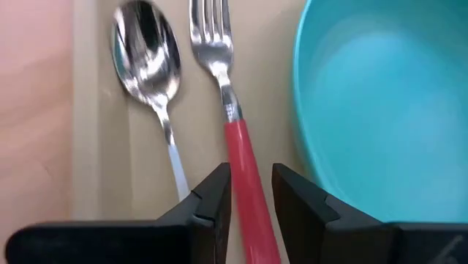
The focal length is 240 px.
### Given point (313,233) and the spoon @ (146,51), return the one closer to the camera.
point (313,233)

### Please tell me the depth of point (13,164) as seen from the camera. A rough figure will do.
125 mm

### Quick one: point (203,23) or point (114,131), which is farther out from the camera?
point (203,23)

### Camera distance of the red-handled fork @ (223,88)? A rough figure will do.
151 mm

